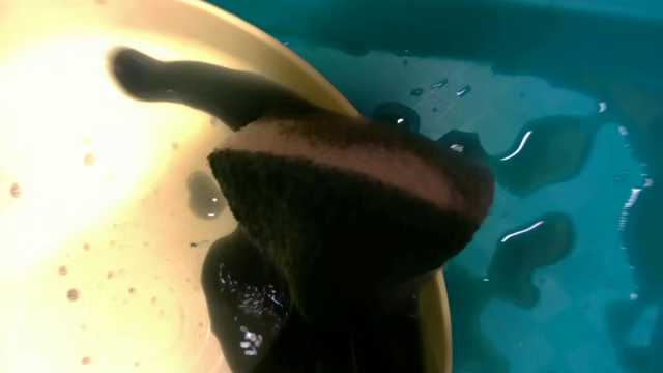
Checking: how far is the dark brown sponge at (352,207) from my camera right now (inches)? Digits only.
2.8
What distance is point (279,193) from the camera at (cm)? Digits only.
7.5
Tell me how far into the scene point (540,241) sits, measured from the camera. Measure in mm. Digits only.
97
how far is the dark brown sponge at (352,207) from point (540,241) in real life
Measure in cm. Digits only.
6.3
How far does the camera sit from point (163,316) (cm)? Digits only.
10.7
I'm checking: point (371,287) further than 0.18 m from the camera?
nope
